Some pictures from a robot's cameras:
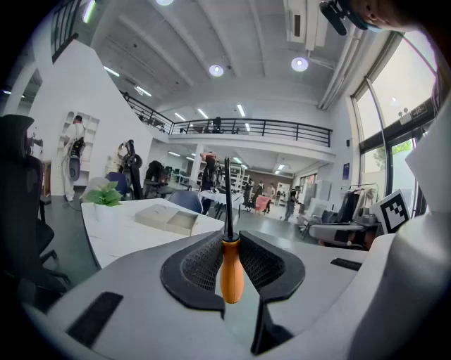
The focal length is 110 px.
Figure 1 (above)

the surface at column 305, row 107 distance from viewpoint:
3.42 m
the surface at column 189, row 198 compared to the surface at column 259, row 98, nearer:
The surface at column 189, row 198
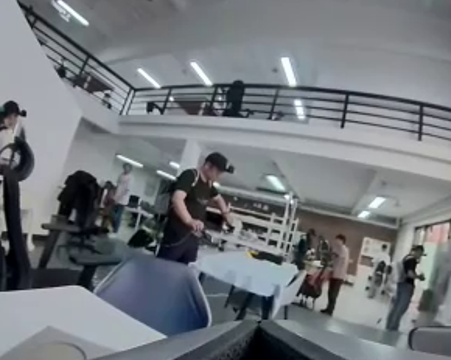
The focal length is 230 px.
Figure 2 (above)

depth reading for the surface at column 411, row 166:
2.87 m
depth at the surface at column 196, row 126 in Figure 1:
4.84 m
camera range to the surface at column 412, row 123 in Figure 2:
3.12 m
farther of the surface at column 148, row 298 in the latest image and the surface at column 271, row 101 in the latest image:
The surface at column 271, row 101 in the latest image
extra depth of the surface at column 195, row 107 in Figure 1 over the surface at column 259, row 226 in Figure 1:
2.99 m
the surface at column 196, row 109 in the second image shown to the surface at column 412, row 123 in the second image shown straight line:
4.04 m
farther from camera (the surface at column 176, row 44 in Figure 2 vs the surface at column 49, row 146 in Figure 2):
The surface at column 176, row 44 in Figure 2
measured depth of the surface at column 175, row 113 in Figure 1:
6.41 m
